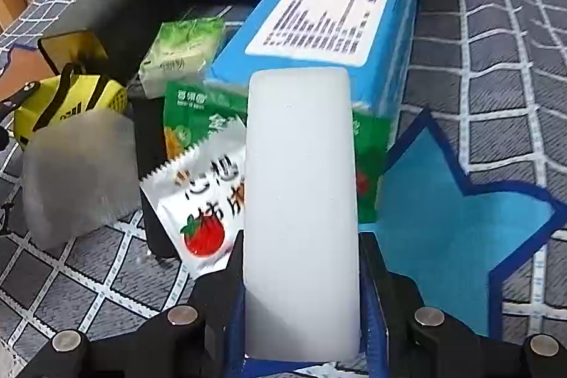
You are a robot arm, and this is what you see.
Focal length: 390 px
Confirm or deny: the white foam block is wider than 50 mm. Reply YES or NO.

NO.

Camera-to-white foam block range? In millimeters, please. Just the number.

100

